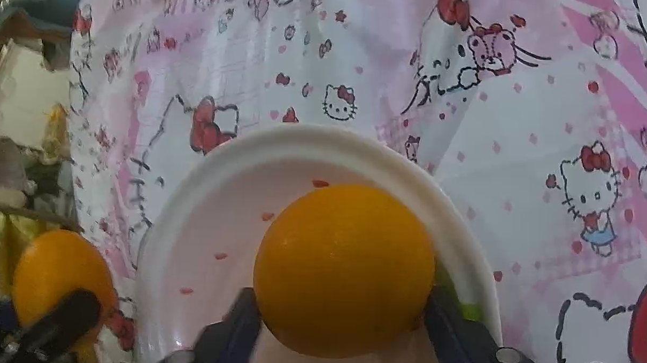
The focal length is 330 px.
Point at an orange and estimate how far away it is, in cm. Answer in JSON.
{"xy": [343, 275], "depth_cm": 9.8}
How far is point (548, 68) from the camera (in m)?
0.107
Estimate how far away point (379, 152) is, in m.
0.124
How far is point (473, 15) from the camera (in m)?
0.126
